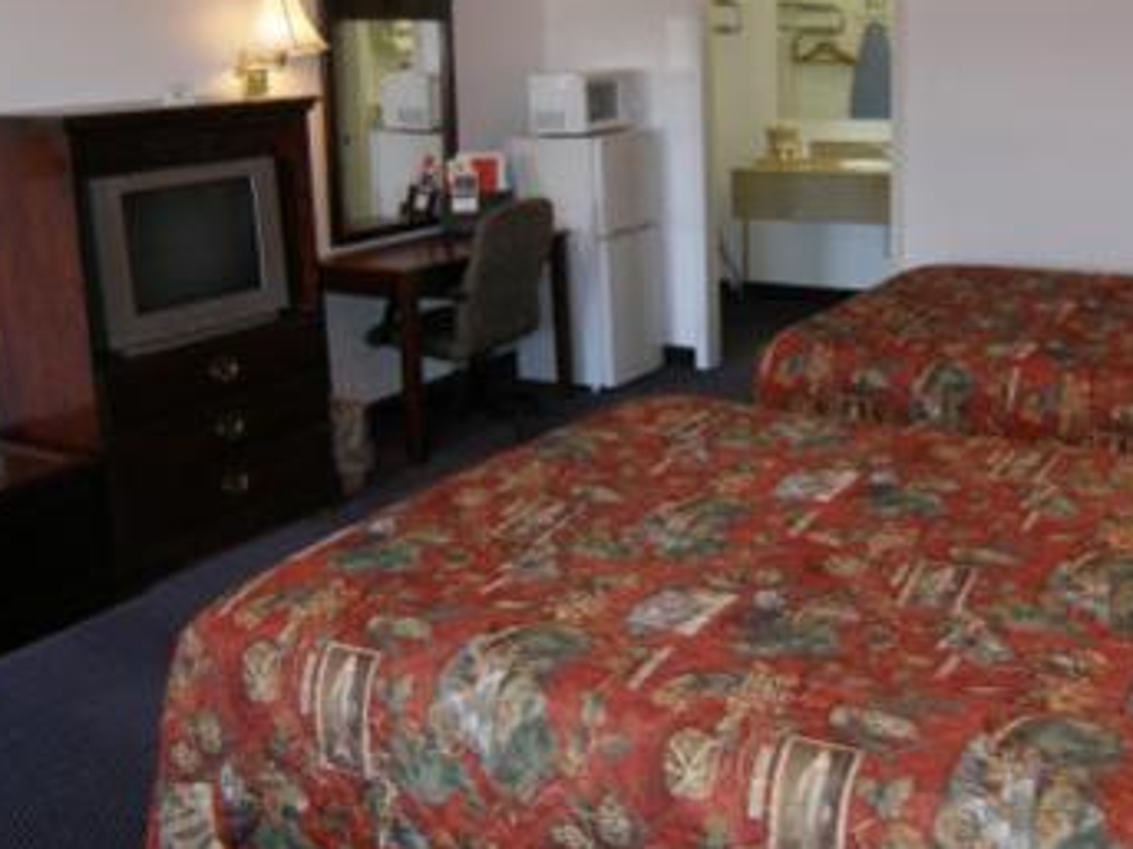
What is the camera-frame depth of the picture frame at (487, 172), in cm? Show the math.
Edge pixels: (460, 159), (507, 159)
Physical size parallel to the image plane: about 19.2 cm
Apparent size = 507 - 460 = 47 px
Focal length: about 1350 px
Distance from the camera = focal length * physical size / apparent size = 1350 * 19.2 / 47 = 551.5 cm
